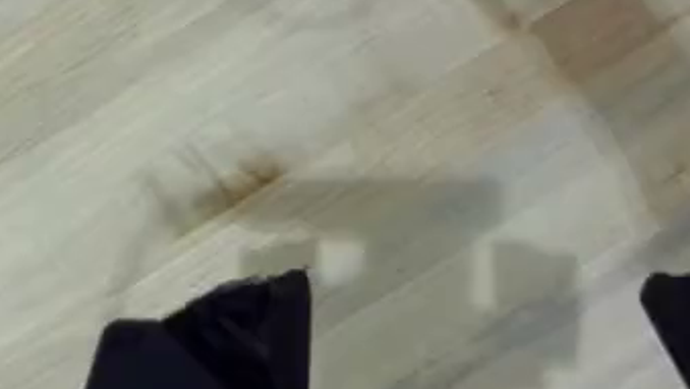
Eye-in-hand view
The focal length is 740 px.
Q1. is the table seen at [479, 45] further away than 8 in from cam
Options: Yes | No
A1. Yes

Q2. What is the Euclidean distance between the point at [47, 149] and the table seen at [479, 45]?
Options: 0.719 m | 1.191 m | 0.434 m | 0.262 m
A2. 0.262 m

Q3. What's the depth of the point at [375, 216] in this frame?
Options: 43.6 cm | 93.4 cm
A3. 43.6 cm

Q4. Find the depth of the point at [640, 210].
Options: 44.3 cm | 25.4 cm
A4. 44.3 cm

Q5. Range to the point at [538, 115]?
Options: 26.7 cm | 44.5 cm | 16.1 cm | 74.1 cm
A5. 44.5 cm

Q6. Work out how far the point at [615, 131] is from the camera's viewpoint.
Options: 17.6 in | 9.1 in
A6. 17.6 in

